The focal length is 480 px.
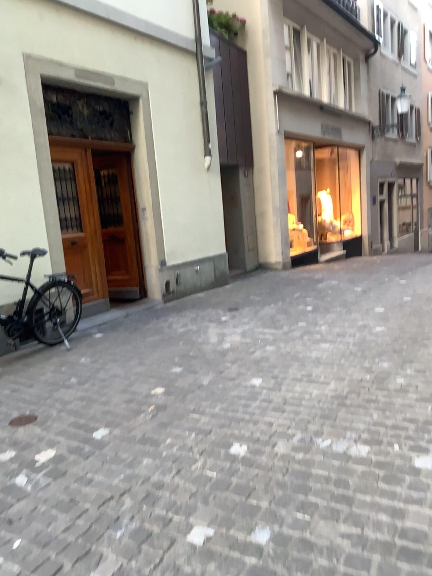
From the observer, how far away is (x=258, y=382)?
3639 millimetres

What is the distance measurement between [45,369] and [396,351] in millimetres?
3048

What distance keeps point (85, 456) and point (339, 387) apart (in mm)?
1764

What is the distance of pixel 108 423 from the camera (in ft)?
10.3

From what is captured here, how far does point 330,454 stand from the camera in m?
2.49

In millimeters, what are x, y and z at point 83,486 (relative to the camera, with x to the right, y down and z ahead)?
(-673, 1044, 2445)

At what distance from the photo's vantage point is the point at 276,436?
9.03 feet

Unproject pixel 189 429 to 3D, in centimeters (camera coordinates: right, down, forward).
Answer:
(-16, 92, 296)

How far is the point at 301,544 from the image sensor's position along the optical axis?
6.11 ft

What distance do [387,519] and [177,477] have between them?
3.34 feet

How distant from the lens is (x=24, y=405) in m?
3.52

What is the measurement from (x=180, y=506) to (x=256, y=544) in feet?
1.46

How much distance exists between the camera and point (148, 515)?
7.06ft

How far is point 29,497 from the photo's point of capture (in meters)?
2.39

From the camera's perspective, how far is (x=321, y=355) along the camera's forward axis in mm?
4145

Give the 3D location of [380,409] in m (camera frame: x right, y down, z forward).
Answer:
(1.01, 0.78, 2.93)

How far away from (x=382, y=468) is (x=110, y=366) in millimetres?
2586
